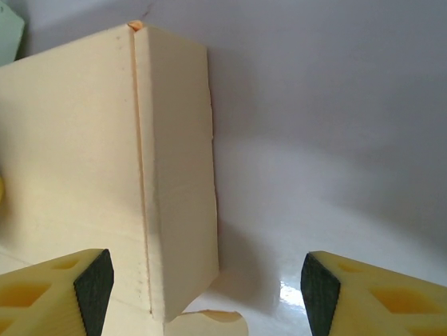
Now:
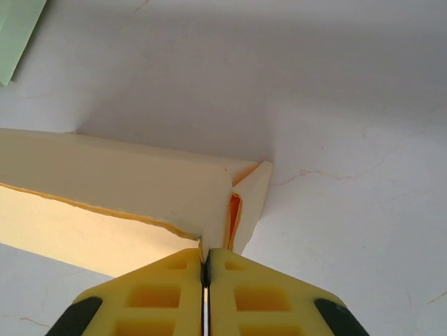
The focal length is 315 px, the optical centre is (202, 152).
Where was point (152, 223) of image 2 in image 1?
moved
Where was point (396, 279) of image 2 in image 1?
out of view
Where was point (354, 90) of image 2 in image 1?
[366, 236]
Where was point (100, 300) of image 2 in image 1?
on the gripper
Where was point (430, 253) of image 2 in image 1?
out of view
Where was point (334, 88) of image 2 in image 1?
[330, 229]
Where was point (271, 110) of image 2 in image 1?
[244, 255]
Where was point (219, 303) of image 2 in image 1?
on the gripper
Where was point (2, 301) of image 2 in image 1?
out of view
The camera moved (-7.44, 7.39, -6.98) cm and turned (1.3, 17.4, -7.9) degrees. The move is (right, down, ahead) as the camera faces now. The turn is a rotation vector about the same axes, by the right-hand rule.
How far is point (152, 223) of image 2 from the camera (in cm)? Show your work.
Same point in image 1: it moved, so can't triangulate
Depth by eye ≈ 10.0 cm
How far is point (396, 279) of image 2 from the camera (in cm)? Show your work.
Same point in image 1: out of view, so can't triangulate
Depth by eye ≈ 18.6 cm
